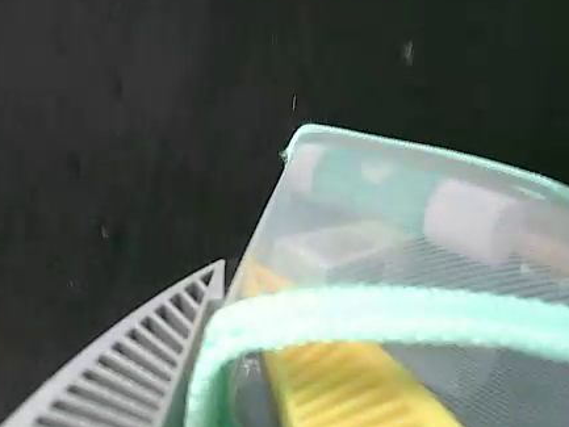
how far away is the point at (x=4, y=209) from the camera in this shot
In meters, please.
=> 0.290
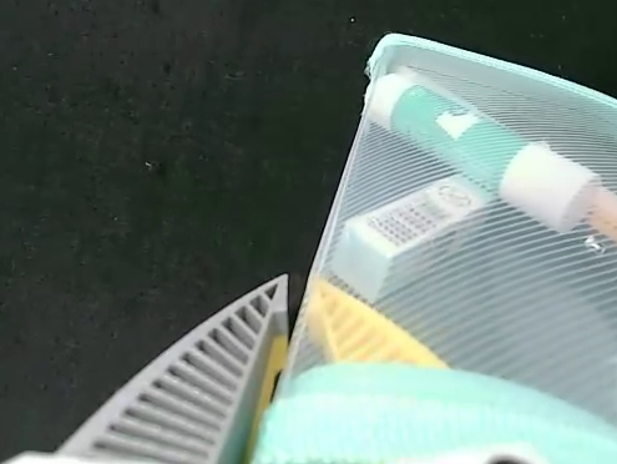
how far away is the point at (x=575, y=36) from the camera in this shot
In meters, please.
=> 0.257
